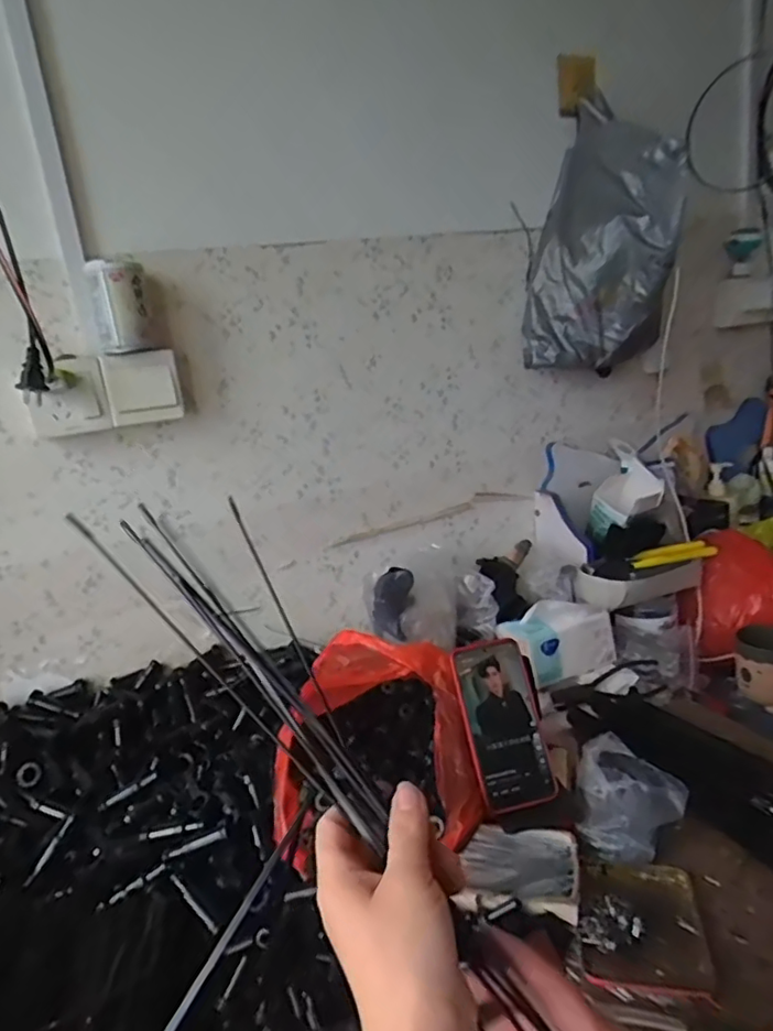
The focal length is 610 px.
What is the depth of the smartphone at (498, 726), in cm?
63.6
